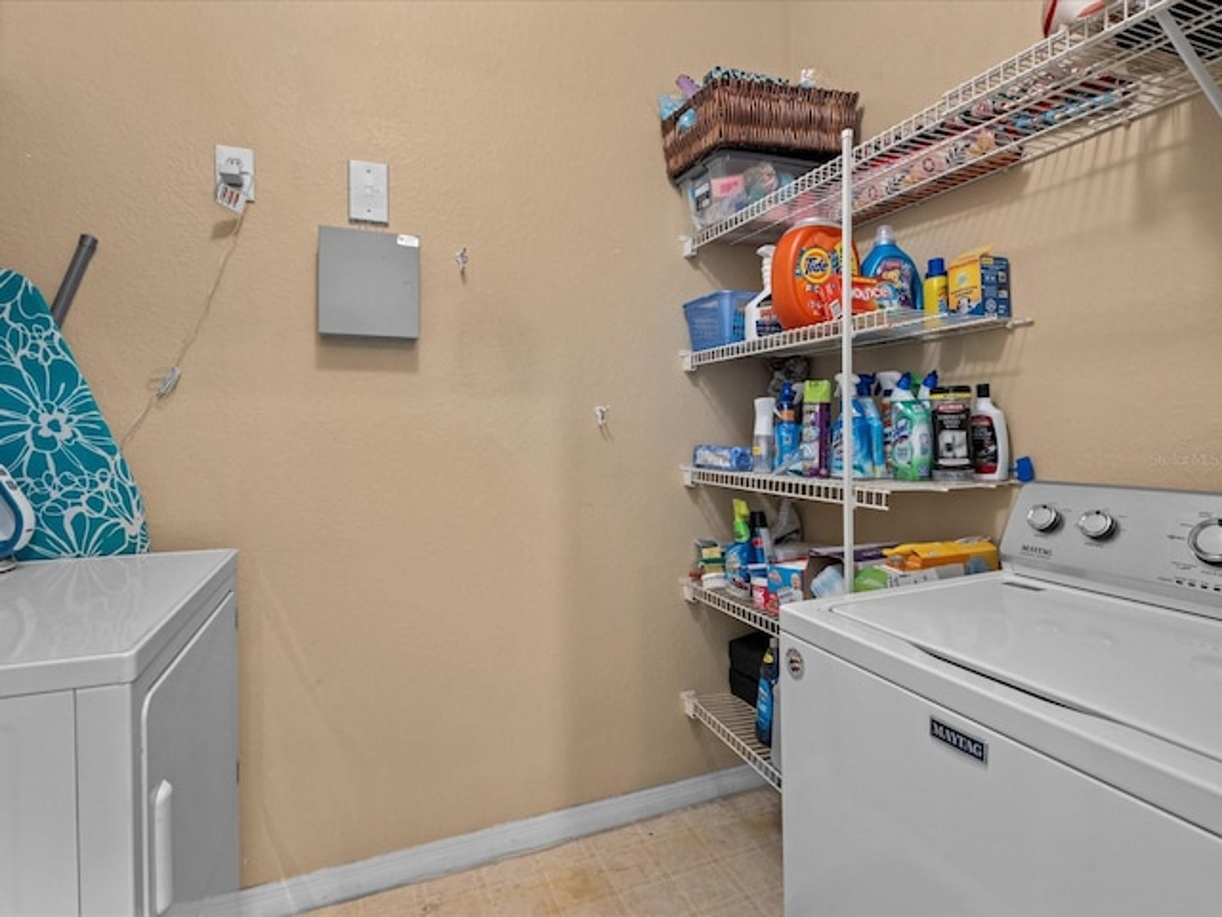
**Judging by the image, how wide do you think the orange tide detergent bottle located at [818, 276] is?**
About 0.8 ft across.

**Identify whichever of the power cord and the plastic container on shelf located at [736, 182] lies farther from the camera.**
I'd go with the plastic container on shelf.

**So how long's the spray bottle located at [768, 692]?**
My estimate is 0.8 ft.

